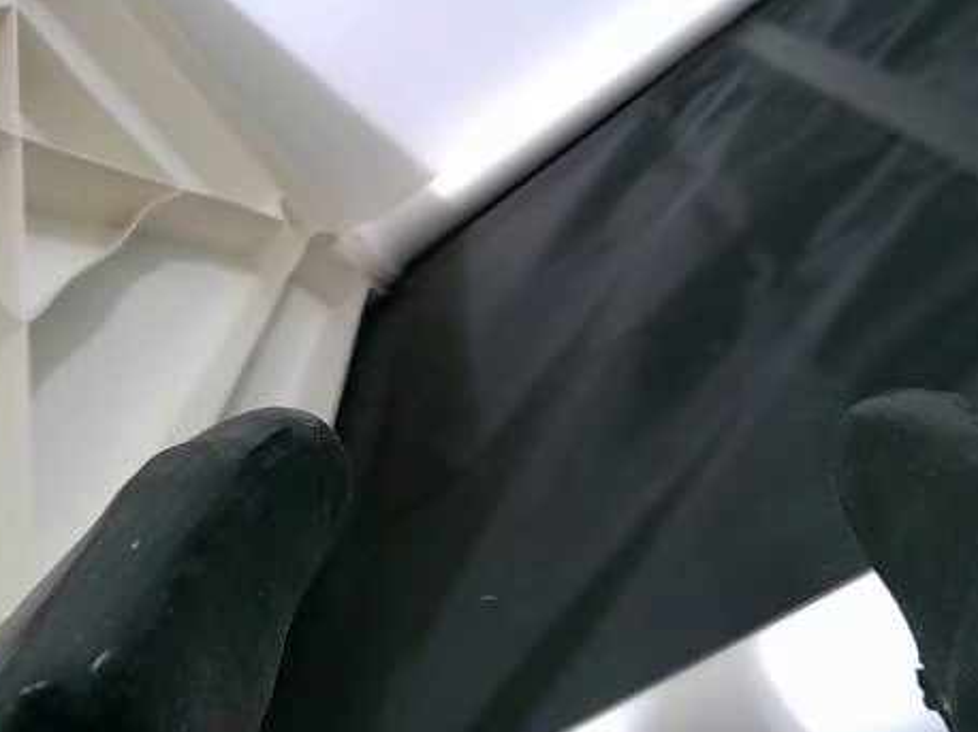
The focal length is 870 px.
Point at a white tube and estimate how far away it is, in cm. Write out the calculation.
Location: (688, 5)
Endpoints: (565, 52), (610, 111)
Size in the image = sqrt((610 - 565)**2 + (111 - 52)**2) = 74 px
Actual size ~ 5.1 cm
Distance = focal length * actual size / size in the image = 870 * 5.1 / 74 = 60.0 cm
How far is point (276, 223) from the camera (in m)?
0.546
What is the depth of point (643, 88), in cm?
60.8
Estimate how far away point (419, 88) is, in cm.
60.1
